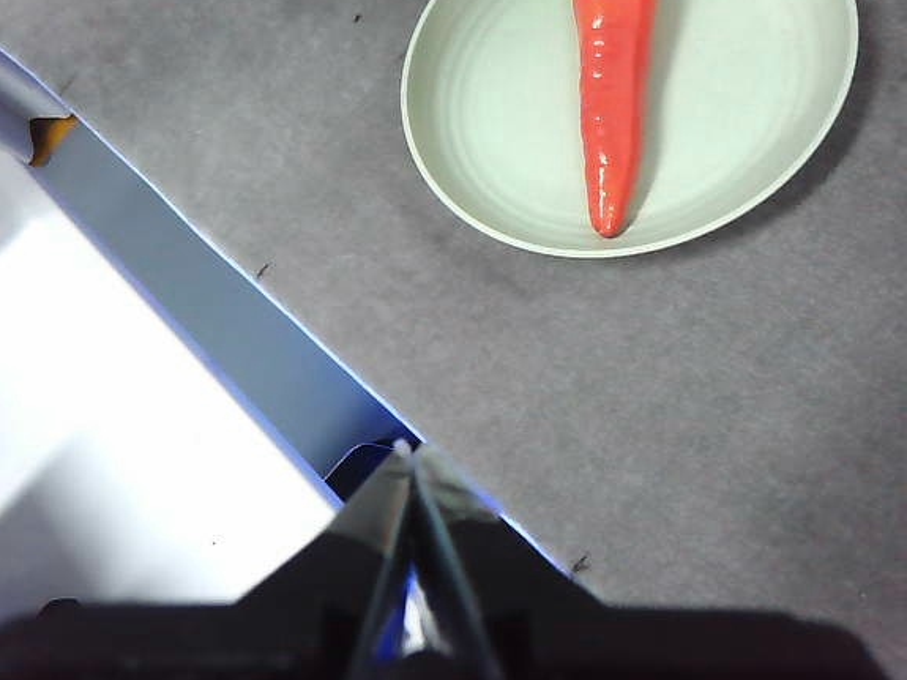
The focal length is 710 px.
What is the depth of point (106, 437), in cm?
39.0
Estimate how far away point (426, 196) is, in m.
0.363
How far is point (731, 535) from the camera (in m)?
0.277
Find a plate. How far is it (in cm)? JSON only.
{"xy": [754, 54], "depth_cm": 32.2}
